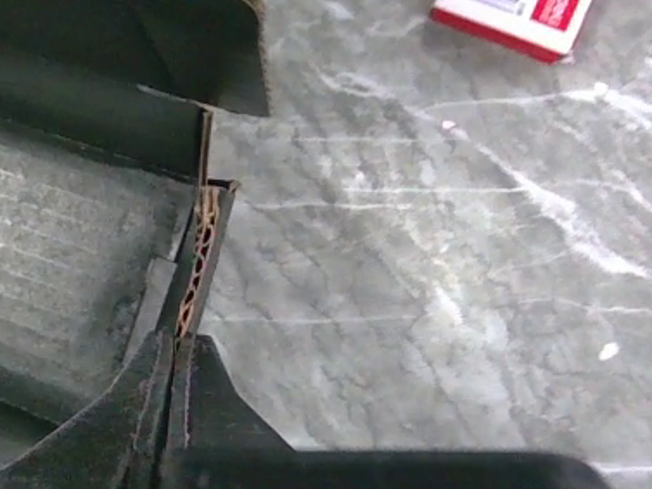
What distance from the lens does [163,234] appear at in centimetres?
15.9

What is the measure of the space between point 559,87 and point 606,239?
0.148 ft

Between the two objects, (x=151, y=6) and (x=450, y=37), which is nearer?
(x=151, y=6)

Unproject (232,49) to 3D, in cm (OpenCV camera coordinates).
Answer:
(-1.5, -3.2, 12.1)

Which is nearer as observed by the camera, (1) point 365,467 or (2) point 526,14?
(1) point 365,467

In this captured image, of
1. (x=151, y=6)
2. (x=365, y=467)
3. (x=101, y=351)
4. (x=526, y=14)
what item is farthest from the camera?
(x=526, y=14)

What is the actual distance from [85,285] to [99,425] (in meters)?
0.07

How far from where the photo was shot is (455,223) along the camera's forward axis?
0.23 meters

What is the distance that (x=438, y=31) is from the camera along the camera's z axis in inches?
8.80

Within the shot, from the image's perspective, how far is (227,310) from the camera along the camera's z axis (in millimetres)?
225

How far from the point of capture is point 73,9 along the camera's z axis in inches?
4.85

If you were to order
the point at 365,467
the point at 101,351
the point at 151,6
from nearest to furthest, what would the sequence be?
the point at 365,467
the point at 151,6
the point at 101,351

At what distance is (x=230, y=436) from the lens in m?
0.09

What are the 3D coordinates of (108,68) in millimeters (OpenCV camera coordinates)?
(-42, -34, 140)

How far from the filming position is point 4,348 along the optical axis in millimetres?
159

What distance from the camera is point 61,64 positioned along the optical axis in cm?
14.4

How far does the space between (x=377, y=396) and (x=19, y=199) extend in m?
0.12

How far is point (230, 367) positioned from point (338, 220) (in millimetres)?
55

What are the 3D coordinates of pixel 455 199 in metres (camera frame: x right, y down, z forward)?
(0.036, -0.013, 0.225)

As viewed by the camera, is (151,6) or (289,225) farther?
(289,225)

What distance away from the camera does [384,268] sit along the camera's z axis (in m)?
0.23

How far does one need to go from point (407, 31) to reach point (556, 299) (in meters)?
0.09

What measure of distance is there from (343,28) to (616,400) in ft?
0.44
